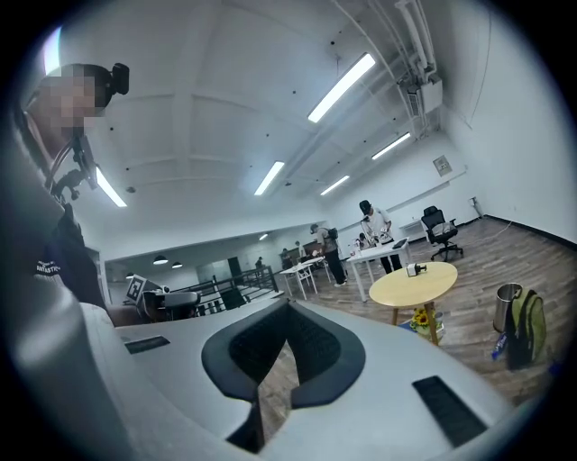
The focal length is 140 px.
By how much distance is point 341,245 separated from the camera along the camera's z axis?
6.61 m

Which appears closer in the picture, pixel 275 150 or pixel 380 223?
pixel 380 223

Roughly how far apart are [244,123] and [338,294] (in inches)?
165.36

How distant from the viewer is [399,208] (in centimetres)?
421.7

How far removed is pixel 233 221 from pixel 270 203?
1625 mm

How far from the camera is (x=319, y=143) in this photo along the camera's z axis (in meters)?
3.08

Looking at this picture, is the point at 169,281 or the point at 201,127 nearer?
the point at 201,127

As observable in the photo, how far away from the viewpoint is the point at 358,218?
222.54 inches

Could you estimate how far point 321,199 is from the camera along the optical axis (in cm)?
683.4

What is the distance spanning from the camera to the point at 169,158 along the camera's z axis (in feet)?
7.90

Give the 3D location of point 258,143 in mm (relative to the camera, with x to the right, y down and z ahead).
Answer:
(-708, -2108, 2986)

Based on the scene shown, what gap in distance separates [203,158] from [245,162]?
112.3cm

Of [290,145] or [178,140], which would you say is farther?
[290,145]

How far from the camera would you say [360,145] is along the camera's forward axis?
362.9 cm

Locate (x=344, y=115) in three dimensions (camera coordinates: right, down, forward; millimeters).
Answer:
(1280, -2540, 2387)

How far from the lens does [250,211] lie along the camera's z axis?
4.67 meters

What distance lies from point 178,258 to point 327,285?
858.4 centimetres
